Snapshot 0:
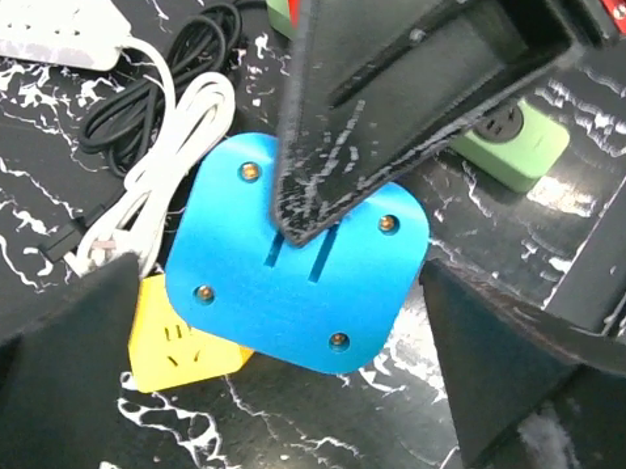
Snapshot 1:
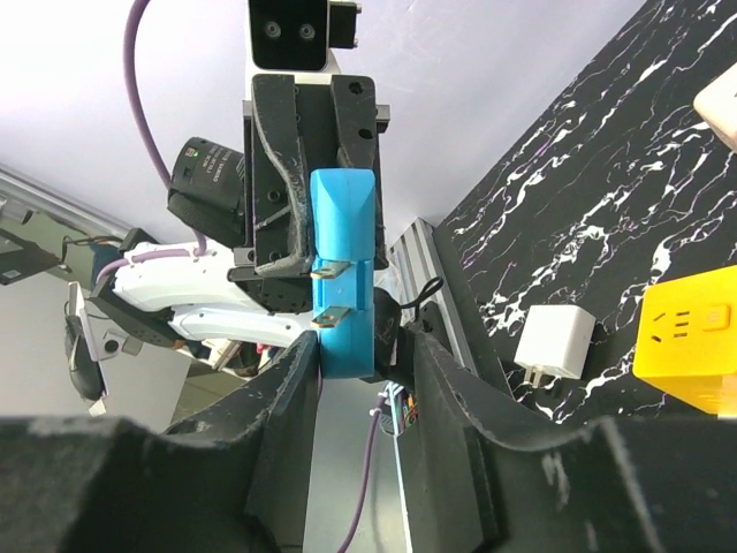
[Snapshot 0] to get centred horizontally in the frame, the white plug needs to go right.
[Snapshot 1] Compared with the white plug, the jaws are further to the left in the image.
